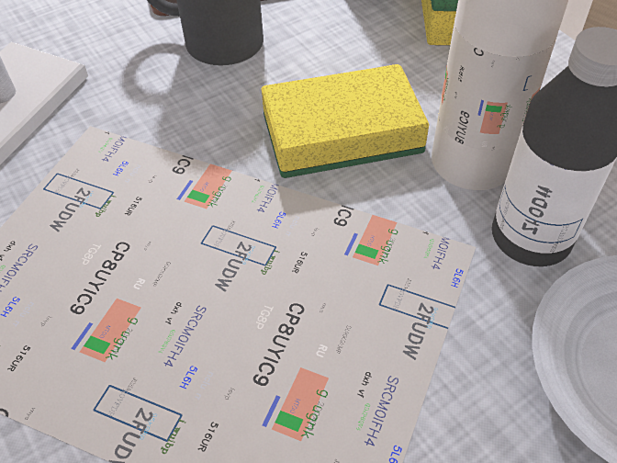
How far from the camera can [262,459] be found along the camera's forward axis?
365 mm

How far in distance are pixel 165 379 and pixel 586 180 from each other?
25.9 centimetres

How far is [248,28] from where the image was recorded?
21.45 inches

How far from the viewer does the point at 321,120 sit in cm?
47.9

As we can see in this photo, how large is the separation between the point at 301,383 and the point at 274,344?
0.030 metres

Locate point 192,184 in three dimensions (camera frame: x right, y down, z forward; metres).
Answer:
(-0.081, -0.033, 0.484)

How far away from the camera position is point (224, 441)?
371 mm

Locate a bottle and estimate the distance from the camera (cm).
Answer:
(566, 150), 35.6 cm

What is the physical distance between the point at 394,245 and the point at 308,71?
18.5 centimetres

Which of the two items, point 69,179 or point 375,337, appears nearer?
point 375,337

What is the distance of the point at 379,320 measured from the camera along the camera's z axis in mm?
414

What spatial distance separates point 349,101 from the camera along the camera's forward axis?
49.1cm

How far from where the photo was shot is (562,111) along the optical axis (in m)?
0.350

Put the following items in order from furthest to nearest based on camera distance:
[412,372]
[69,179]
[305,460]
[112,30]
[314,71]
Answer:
[112,30], [314,71], [69,179], [412,372], [305,460]

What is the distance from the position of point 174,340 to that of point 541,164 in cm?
23.3

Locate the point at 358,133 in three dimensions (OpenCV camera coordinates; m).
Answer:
(0.034, -0.067, 0.471)

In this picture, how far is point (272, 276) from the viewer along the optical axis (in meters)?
0.435

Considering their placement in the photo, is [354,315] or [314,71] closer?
[354,315]

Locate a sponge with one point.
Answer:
(343, 120)
